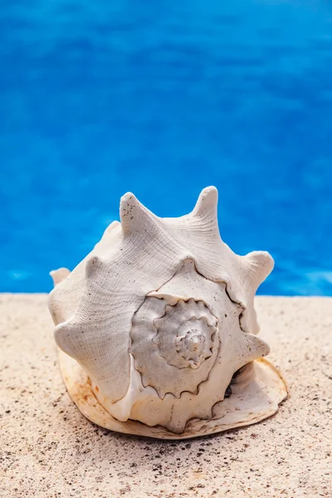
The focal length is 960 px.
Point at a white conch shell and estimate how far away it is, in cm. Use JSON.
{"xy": [163, 326], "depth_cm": 60.0}
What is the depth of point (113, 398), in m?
0.614
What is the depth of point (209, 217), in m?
0.661
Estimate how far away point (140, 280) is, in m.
0.612
